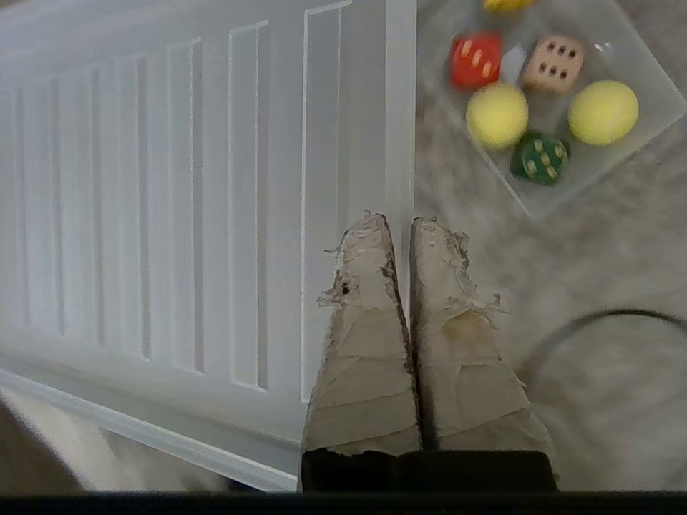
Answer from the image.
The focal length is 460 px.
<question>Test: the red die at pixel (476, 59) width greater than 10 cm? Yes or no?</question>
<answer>no</answer>
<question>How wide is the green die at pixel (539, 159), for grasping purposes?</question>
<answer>5.6 cm</answer>
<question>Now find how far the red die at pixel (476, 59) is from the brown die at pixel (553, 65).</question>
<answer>7.9 cm</answer>
